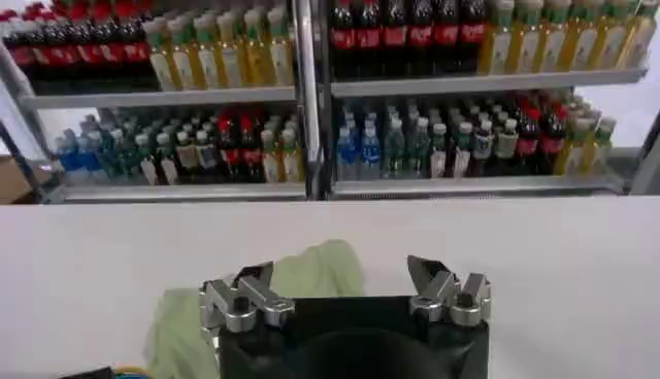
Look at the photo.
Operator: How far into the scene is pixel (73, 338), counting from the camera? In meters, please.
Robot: approx. 0.261 m
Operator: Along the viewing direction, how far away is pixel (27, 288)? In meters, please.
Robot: approx. 0.306 m
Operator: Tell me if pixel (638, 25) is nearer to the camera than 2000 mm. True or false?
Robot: true
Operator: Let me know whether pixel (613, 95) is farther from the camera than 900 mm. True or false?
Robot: true
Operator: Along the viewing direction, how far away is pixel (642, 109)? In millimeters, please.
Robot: approx. 1466 mm
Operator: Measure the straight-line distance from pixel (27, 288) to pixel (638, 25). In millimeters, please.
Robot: approx. 1348 mm
